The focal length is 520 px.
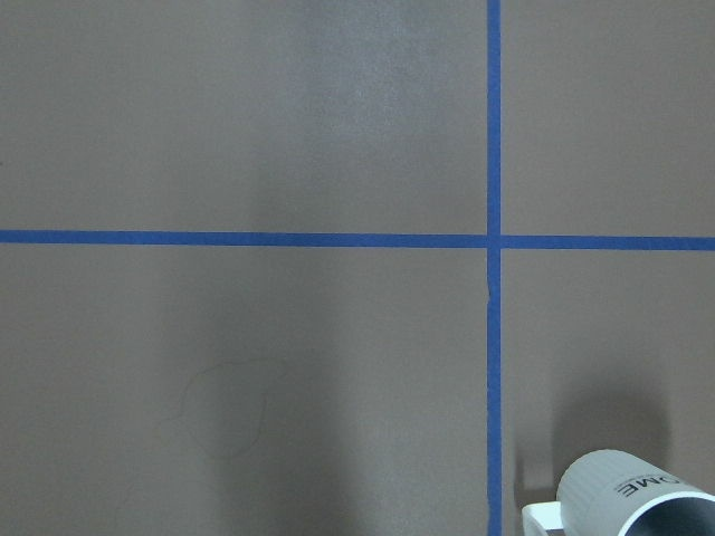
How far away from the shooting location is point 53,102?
401mm

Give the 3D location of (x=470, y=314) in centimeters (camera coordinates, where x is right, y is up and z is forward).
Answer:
(8.3, -3.5, 38.1)

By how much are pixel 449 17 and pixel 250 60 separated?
15.7 cm

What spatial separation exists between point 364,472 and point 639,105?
34.2 cm

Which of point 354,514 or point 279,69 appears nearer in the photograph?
point 354,514

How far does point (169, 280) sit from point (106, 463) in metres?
0.142

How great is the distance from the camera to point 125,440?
38.1cm

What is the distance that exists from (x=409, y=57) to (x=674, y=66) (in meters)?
0.201

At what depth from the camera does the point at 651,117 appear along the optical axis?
0.388 metres

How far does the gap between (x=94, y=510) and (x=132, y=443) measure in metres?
0.056

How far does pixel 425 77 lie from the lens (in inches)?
15.56

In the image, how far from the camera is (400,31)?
39.8 cm

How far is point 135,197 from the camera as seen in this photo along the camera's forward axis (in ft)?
1.293

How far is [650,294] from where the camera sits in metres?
0.379

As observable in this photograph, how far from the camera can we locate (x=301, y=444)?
37.7 cm

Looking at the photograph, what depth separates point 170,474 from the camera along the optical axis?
378mm

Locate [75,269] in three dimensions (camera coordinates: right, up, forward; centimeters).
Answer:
(-21.5, -0.3, 39.1)

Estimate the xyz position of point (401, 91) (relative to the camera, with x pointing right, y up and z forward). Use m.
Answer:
(0.033, 0.134, 0.395)

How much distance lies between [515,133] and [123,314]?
0.325 metres
